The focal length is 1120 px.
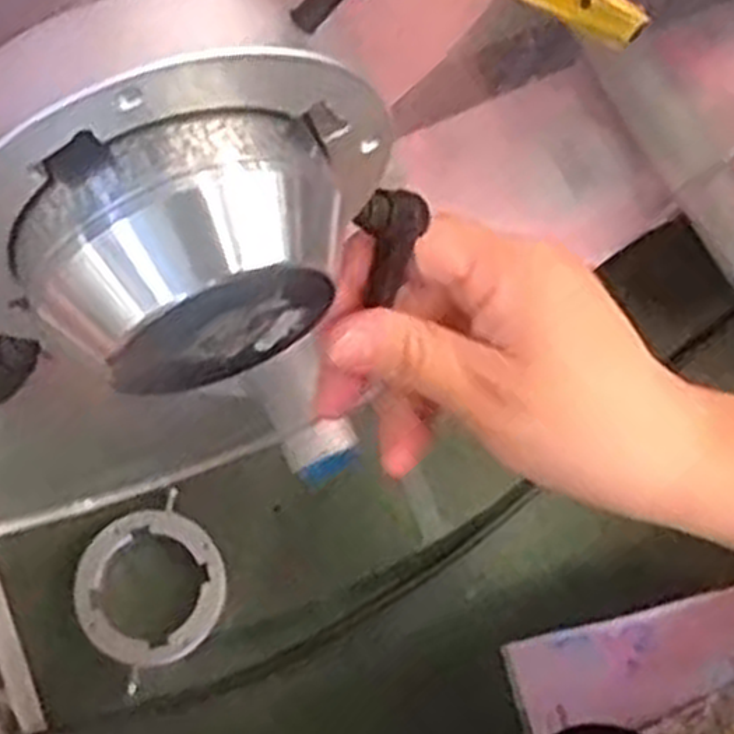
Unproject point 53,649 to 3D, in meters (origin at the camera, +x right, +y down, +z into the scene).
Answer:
(-0.219, 0.196, 0.794)

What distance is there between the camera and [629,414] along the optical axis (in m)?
0.327

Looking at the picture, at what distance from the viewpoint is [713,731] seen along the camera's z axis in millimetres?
611

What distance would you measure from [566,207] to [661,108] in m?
0.080

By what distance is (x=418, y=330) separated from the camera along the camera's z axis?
33.1 cm

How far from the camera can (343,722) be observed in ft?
2.635

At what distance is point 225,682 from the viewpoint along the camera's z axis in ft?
2.605

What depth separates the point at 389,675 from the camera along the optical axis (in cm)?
81.0

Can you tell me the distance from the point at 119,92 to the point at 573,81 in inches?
20.10

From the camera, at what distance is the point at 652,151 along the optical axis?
655 millimetres

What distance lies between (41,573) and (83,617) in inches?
1.79

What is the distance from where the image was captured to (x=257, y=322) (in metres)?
0.242

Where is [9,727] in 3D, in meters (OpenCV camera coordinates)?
(-0.193, 0.193, 0.614)

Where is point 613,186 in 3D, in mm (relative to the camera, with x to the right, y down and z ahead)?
(148, -109, 673)

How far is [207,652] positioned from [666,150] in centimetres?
45.5

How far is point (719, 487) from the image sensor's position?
32.9 cm

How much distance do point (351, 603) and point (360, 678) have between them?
0.052m

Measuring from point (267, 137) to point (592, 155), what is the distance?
47.9 centimetres
